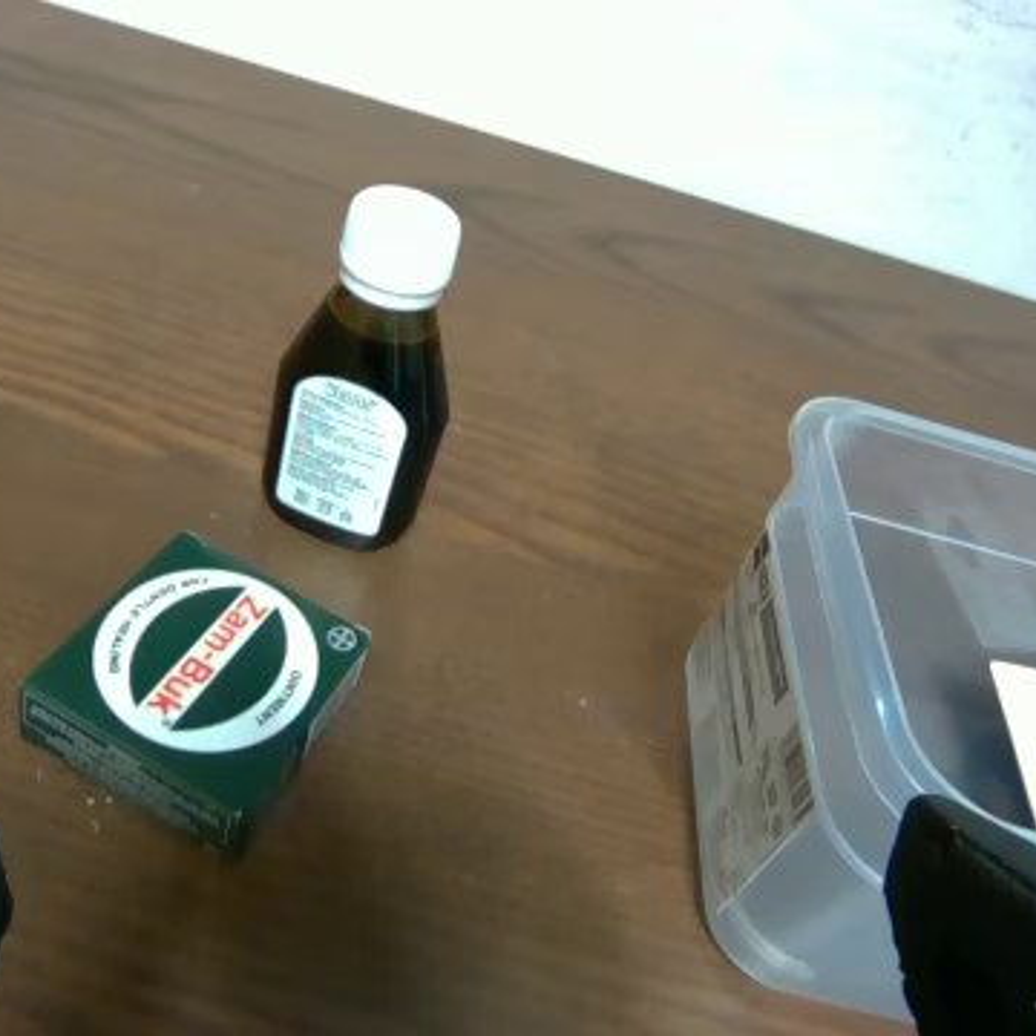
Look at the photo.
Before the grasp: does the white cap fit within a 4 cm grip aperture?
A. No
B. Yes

B. Yes

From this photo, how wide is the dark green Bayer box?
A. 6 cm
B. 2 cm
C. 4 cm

A. 6 cm

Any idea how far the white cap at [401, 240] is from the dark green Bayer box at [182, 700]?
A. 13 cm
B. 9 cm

A. 13 cm

